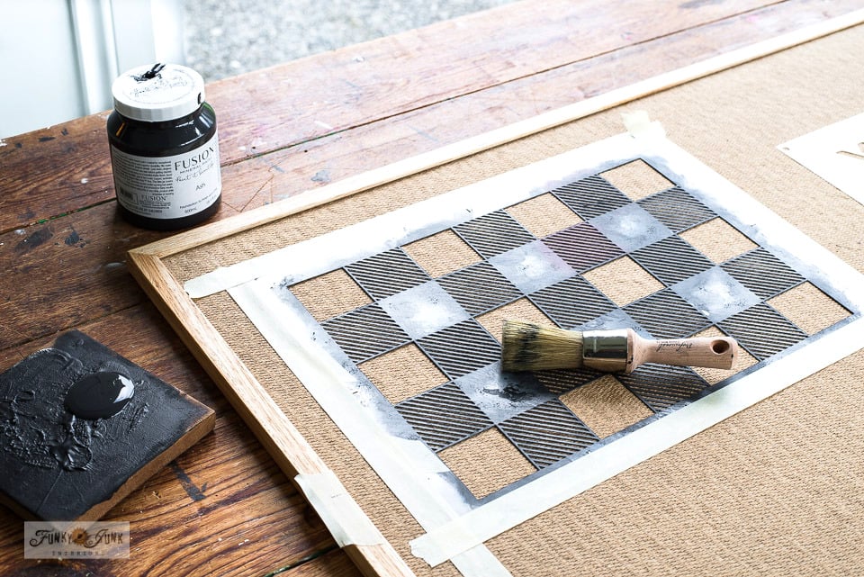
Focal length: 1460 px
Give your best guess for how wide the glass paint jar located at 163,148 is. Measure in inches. 2.9 in
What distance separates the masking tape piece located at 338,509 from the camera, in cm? 88.9 cm
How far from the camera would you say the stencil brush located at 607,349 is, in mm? 969 mm
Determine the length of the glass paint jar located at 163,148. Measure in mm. 115 mm
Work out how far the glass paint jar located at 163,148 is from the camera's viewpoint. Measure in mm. 1001 mm
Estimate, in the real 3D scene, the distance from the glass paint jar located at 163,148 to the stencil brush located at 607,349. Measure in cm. 33.3 cm
